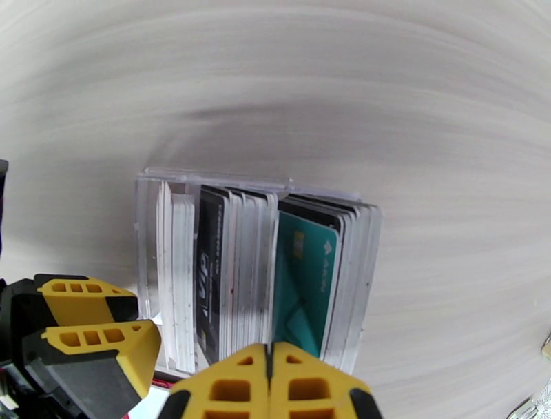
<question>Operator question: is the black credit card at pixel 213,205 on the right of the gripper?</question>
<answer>No</answer>
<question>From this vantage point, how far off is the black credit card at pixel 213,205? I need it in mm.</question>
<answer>106 millimeters</answer>
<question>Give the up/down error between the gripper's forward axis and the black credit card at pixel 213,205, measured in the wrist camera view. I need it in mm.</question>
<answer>39 millimeters up</answer>
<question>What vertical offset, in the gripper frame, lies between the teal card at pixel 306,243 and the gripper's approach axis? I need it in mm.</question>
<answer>31 millimeters up</answer>
